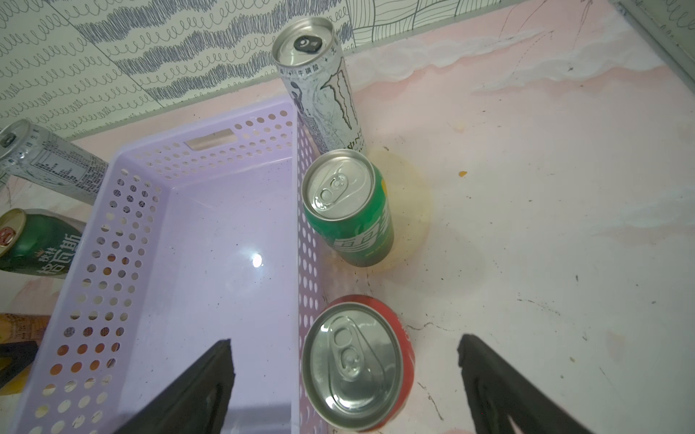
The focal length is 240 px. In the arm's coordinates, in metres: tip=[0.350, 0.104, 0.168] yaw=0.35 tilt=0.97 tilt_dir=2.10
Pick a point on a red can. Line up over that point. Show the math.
Red can: pixel (357, 364)
Spot straight below the gripper: (362, 351)
Offset right in the image ≈ -0.003 m
Offset up in the image ≈ -0.006 m
Image right, in the arm's axes = (cos(yaw), sin(yaw)) = (cos(0.35), sin(0.35)) = (0.939, 0.343)
Image up, in the arm's axes = (-sin(yaw), cos(yaw)) = (-0.343, 0.939)
Move = offset right * image right + offset up * image up = -0.003 * (0.939, 0.343) + (-0.006) * (-0.343, 0.939) = (-0.001, -0.007) m
Goal = tip + move = (0.350, 0.104) + (-0.001, -0.007) = (0.349, 0.097) m
Length of the move = sqrt((-0.001)^2 + (-0.007)^2) = 0.007 m
Already lined up (within 0.02 m)? 0.007 < 0.02, so yes
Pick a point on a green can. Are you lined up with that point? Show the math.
Green can: pixel (348, 211)
Spot straight below the gripper: (362, 351)
Offset right in the image ≈ -0.008 m
Offset up in the image ≈ 0.077 m
Image right, in the arm's axes = (cos(yaw), sin(yaw)) = (cos(0.35), sin(0.35)) = (0.939, 0.343)
Image up, in the arm's axes = (-sin(yaw), cos(yaw)) = (-0.343, 0.939)
Move = offset right * image right + offset up * image up = -0.008 * (0.939, 0.343) + 0.077 * (-0.343, 0.939) = (-0.034, 0.070) m
Goal = tip + move = (0.350, 0.104) + (-0.034, 0.070) = (0.316, 0.174) m
Length of the move = sqrt((-0.034)^2 + 0.070^2) = 0.078 m
Lined up (within 0.02 m)? 0.078 >= 0.02, so no
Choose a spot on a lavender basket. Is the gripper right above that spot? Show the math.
Lavender basket: pixel (113, 263)
Spot straight below the gripper: (362, 351)
Offset right in the image ≈ -0.306 m
Offset up in the image ≈ 0.080 m
Image right, in the arm's axes = (cos(yaw), sin(yaw)) = (cos(0.35), sin(0.35)) = (0.939, 0.343)
Image up, in the arm's axes = (-sin(yaw), cos(yaw)) = (-0.343, 0.939)
Move = offset right * image right + offset up * image up = -0.306 * (0.939, 0.343) + 0.080 * (-0.343, 0.939) = (-0.315, -0.030) m
Goal = tip + move = (0.350, 0.104) + (-0.315, -0.030) = (0.035, 0.074) m
Length of the move = sqrt((-0.315)^2 + (-0.030)^2) = 0.316 m
Lined up (within 0.02 m)? 0.316 >= 0.02, so no
